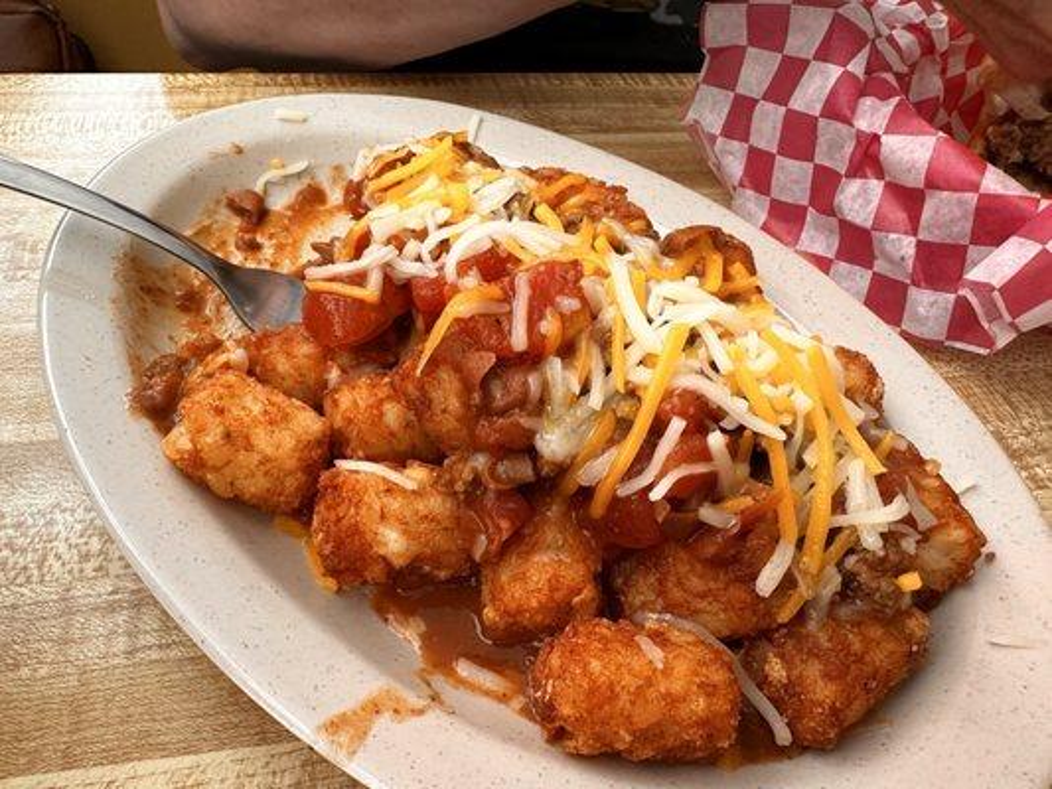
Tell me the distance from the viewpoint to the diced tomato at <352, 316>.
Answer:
Maybe 271 mm.
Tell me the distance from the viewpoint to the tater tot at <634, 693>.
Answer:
Maybe 228 mm.
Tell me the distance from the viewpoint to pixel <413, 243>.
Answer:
Maybe 270 mm.
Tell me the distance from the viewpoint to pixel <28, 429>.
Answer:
Maybe 273 mm.
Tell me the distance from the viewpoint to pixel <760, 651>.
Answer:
Maybe 248 mm.
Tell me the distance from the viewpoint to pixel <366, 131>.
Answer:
Maybe 334 mm.
